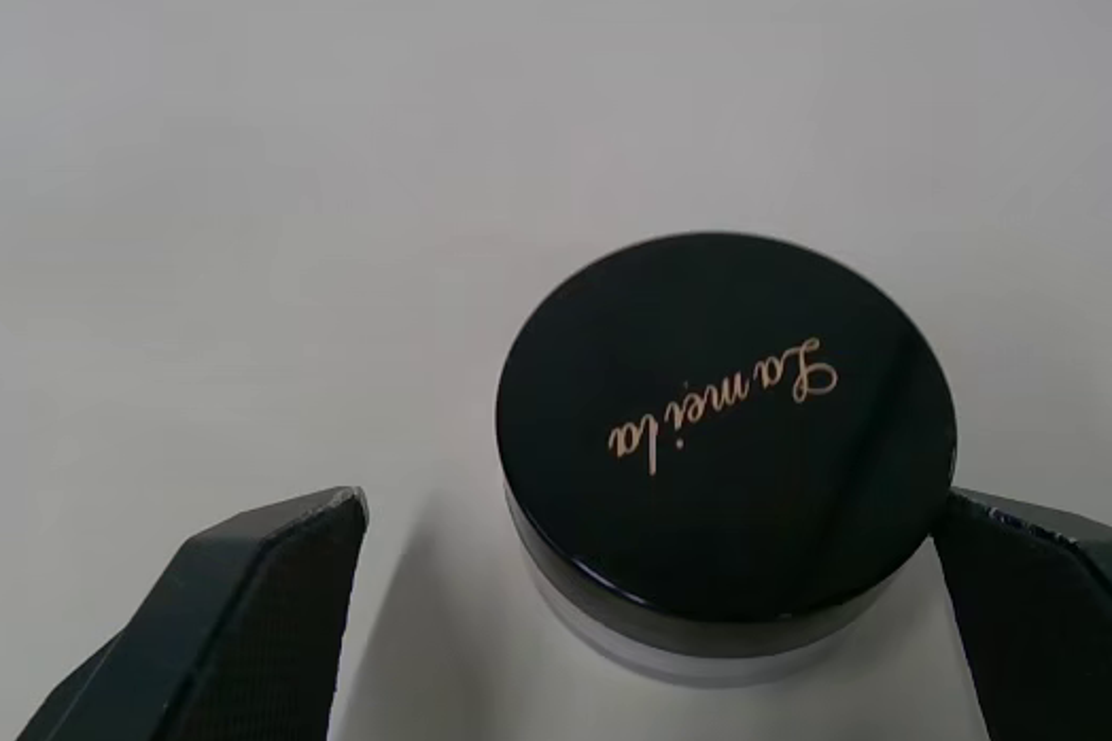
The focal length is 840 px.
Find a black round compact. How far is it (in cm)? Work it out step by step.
Location: (728, 432)
Opposite edges: (557, 289), (867, 600)
Size in pixels = sqrt((867 - 557)^2 + (600 - 289)^2) = 439 px
Actual size ≈ 4.7 cm
Depth = focal length * actual size / size in pixels = 840 * 4.7 / 439 = 9.0 cm
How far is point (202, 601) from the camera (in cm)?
6.4
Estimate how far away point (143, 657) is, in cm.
6.0
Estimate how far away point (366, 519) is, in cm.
9.2
